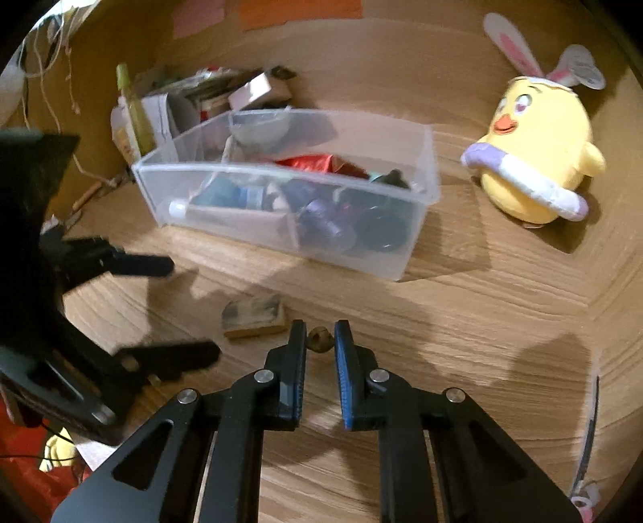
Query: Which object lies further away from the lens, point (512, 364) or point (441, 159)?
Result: point (441, 159)
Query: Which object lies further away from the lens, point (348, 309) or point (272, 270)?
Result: point (272, 270)
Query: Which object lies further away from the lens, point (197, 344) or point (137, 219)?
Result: point (137, 219)
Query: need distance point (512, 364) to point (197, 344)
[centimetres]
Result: 19.1cm
